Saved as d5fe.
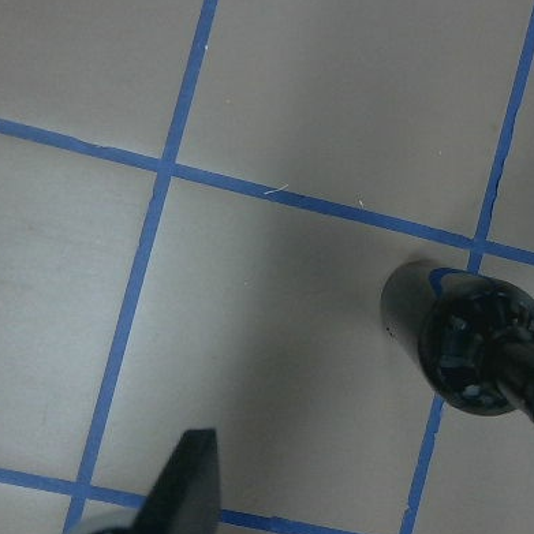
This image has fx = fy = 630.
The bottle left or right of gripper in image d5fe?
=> Right.
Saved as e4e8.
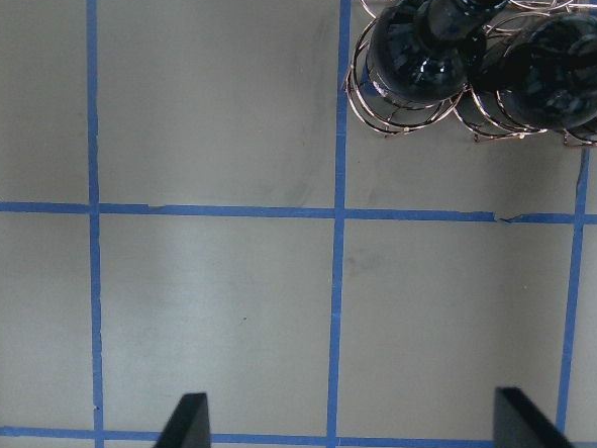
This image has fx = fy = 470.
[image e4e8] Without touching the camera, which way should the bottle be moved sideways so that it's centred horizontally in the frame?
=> Left.
